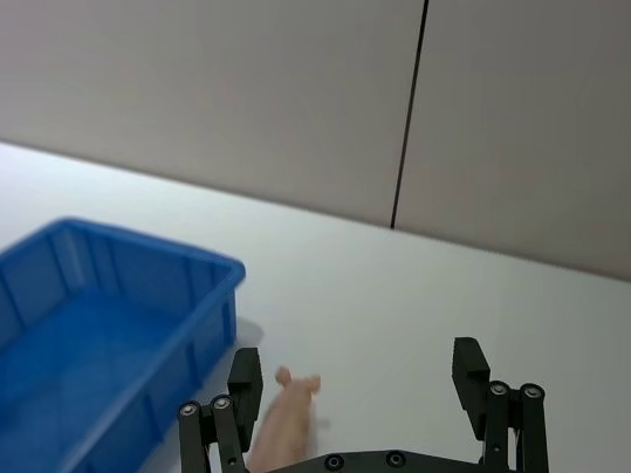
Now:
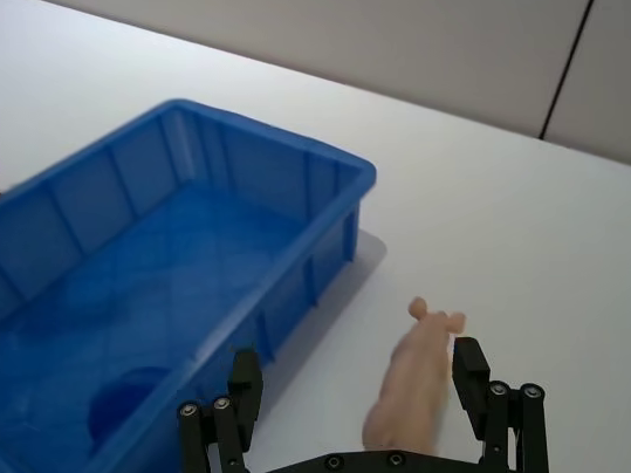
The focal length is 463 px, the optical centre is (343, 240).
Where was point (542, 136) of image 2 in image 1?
[393, 225]
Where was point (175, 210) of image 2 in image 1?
[64, 317]
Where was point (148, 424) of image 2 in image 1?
out of view
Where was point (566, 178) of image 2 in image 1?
[409, 259]
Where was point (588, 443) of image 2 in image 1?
hidden
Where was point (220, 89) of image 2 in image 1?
[107, 203]
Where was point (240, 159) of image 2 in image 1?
[127, 266]
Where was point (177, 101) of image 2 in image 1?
[66, 219]
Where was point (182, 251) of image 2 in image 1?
[71, 354]
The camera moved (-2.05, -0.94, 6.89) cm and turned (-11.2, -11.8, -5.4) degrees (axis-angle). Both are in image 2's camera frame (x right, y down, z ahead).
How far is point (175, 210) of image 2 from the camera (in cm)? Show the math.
In image 1: (64, 317)
Lens distortion: small
With the camera's turn undone = (64, 317) rotated by (11.2, 11.8, 5.4) degrees = (181, 203)
Disparity in y = 203 − 210 = -7 px, too small to triangulate
Depth by eye ≈ 35.8 cm
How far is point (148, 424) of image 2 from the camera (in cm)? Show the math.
In image 1: out of view, so can't triangulate
Depth by eye ≈ 17.4 cm
